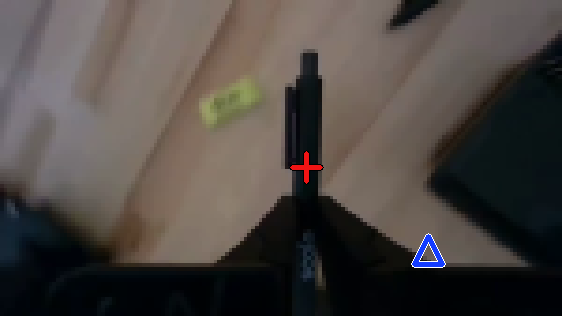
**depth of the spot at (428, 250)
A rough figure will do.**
0.23 metres

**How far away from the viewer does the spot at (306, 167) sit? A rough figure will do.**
0.10 metres

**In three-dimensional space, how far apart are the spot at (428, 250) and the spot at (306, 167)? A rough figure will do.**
0.18 metres

